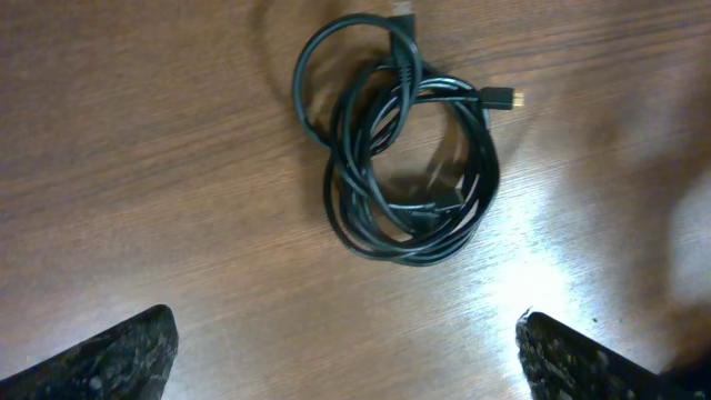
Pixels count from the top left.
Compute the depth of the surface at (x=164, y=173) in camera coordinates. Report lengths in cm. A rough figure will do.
24 centimeters
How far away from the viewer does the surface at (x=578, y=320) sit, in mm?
329 millimeters
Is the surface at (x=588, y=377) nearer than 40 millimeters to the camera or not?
no
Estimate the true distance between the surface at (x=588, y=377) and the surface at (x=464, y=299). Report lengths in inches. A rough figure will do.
9 inches
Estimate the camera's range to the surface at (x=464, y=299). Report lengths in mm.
301 millimeters
